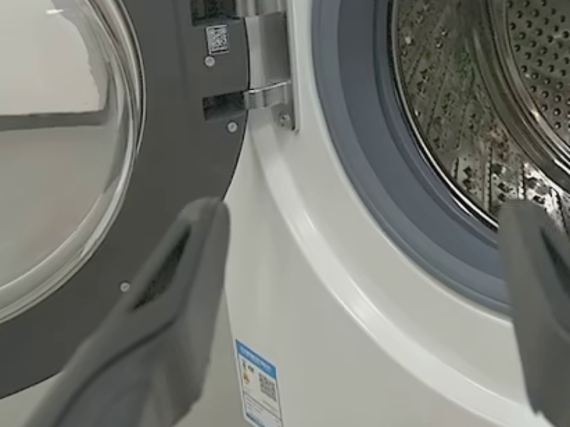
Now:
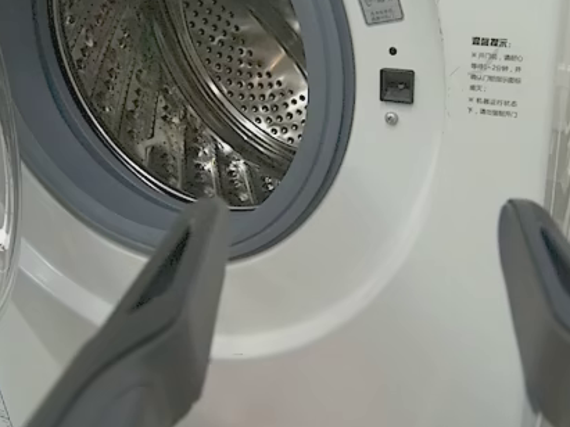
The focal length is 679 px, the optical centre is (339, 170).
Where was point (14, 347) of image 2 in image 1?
[308, 358]
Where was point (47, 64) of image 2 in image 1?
[379, 65]
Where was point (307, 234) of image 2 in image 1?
out of view
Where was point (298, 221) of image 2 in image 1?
out of view
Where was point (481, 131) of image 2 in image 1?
out of view
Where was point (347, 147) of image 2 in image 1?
out of view
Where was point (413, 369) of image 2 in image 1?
out of view
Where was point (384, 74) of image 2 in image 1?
out of view
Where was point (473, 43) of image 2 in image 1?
out of view
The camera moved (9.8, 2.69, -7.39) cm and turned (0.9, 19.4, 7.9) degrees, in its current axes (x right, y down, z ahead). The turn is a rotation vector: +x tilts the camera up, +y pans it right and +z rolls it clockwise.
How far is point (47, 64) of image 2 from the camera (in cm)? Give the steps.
Match in image 1: (379, 65)
Lens distortion: small
Without the rotation = (379, 65) rotated by (-0.9, -19.4, -7.9) degrees = (130, 83)
Disparity in x = 130 - 47 = 83 px
Pixels from centre = 130 - 339 = -209 px
Depth = (focal length · move right - pixels from centre · move ahead) / disparity = (679 · 9.8 - (-209) · (-7.39)) / 83 = (6654.2 - 1544.51) / 83 = 5109.69 / 83 = 61.6 cm
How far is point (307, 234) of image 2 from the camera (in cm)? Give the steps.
Match in image 1: out of view, so can't triangulate
Estimated depth ≈ 50.6 cm
